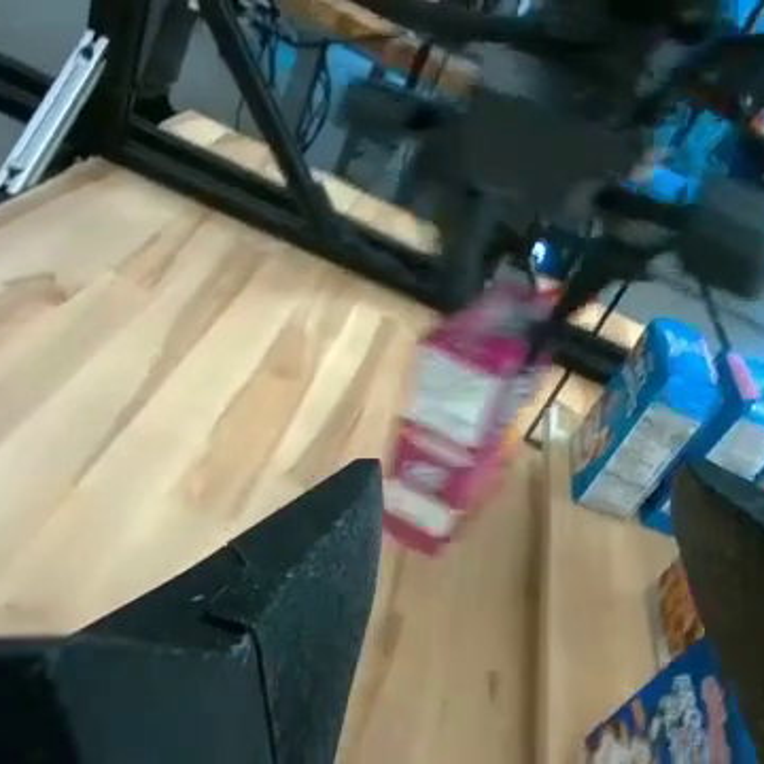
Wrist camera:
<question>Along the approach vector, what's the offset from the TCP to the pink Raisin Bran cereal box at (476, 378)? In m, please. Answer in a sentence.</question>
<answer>The gripper's remaining advance to be level with the pink Raisin Bran cereal box at (476, 378) is 0.175 metres.</answer>
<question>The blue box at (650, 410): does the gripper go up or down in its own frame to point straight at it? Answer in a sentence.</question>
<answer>In the gripper's frame, the vertical direction toward the blue box at (650, 410) is down.</answer>
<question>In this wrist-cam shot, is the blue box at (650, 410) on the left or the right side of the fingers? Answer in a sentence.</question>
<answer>In this image, the blue box at (650, 410) sits on the gripper's right.</answer>
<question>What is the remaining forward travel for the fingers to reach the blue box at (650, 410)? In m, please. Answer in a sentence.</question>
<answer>Measured along the approach axis, the fingertips are short of the blue box at (650, 410) by 0.302 metres.</answer>
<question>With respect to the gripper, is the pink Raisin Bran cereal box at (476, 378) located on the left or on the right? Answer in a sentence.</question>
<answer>Relative to the end effector, the pink Raisin Bran cereal box at (476, 378) falls on the left.</answer>
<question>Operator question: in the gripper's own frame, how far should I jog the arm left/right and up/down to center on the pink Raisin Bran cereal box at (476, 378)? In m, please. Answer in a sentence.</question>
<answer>Aligning the claw with the pink Raisin Bran cereal box at (476, 378) in the gripper's frame takes 0.012 metres left and 0.047 metres down.</answer>
